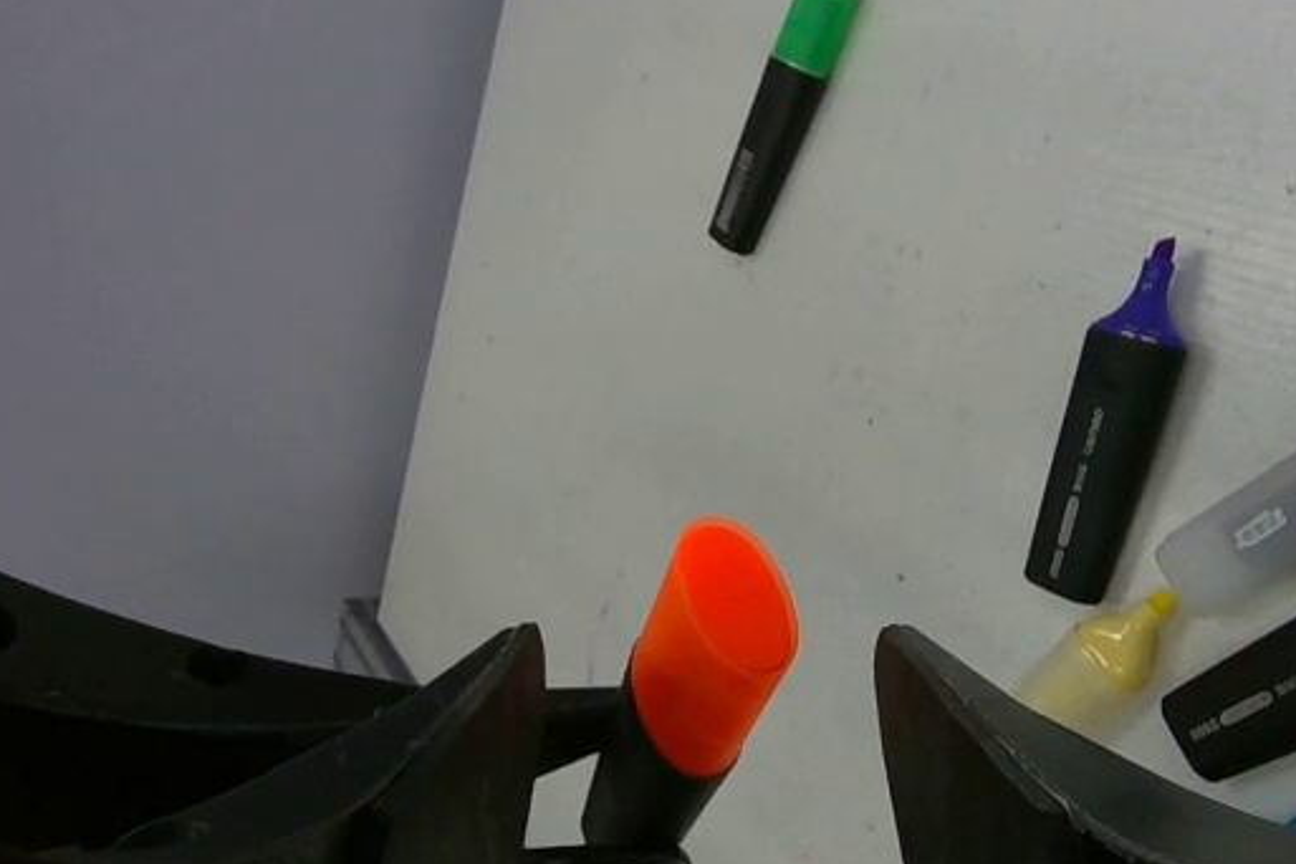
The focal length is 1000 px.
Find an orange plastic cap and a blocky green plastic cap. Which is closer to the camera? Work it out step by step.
Orange plastic cap: at (716, 648), depth ≈ 13.2 cm
Blocky green plastic cap: at (824, 11), depth ≈ 35.4 cm
Comparison: 13.2 < 35.4
Answer: orange plastic cap
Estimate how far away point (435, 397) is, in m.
0.641
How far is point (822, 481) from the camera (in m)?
0.363
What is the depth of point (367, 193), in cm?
62.4
